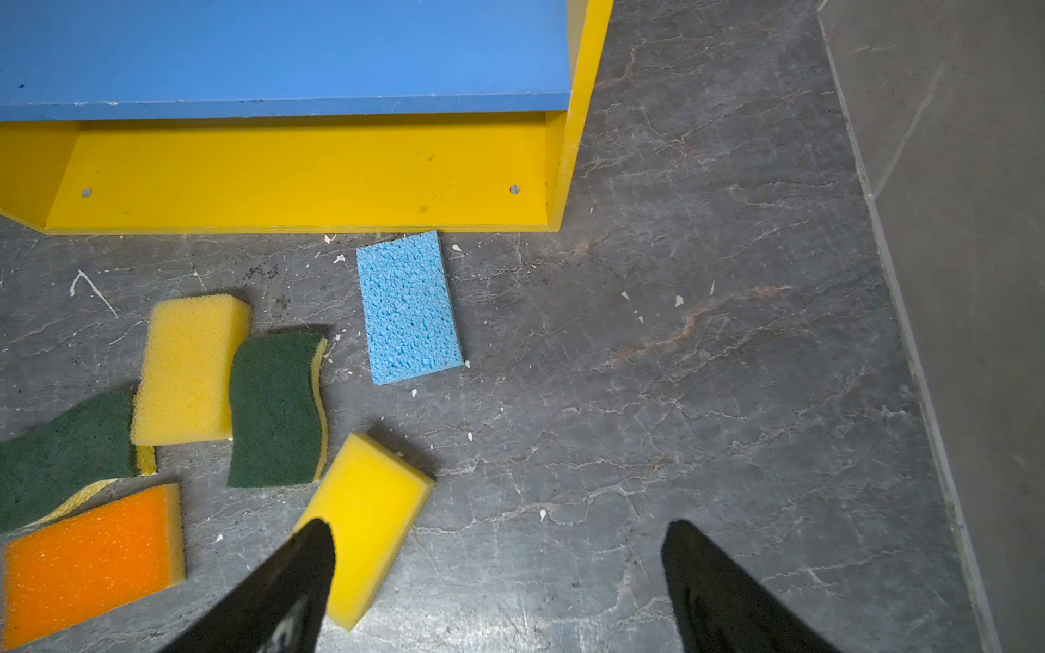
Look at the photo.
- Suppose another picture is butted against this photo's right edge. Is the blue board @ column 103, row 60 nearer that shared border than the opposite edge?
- no
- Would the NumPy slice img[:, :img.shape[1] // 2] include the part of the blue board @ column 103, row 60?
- yes
